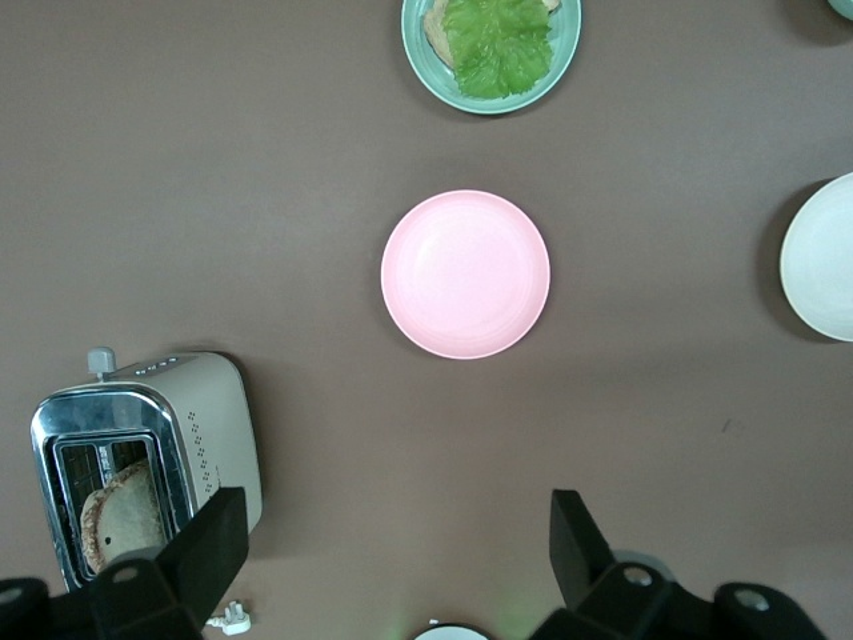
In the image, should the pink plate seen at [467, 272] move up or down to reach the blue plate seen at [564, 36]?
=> Up
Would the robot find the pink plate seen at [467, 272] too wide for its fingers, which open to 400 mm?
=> No
